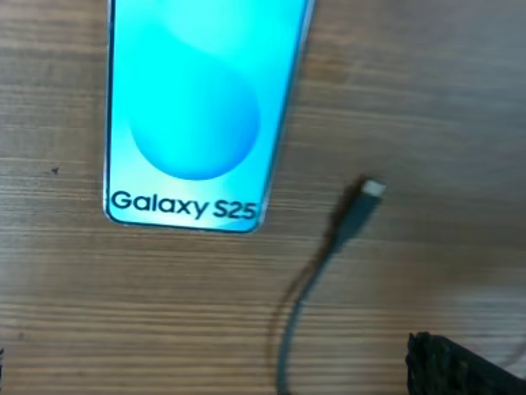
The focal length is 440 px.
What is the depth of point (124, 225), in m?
0.196
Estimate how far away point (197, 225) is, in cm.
19.8
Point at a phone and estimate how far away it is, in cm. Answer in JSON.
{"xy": [209, 10], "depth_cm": 15.4}
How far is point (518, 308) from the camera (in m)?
0.255
